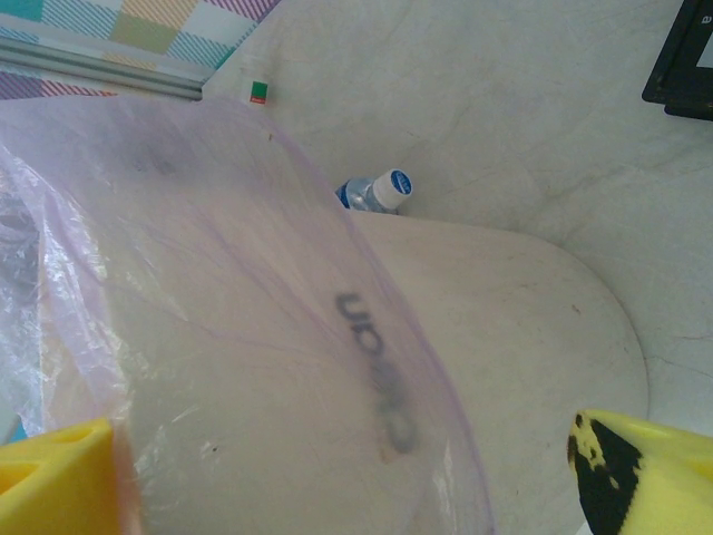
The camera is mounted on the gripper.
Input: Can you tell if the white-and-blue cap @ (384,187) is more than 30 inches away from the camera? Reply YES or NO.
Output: NO
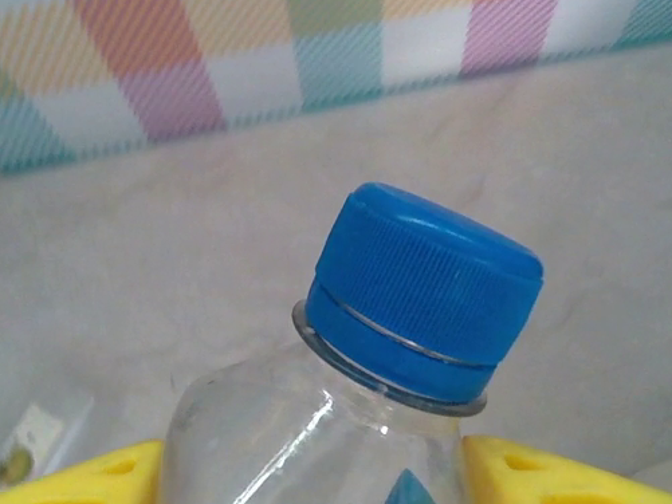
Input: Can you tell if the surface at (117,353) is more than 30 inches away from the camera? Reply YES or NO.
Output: NO
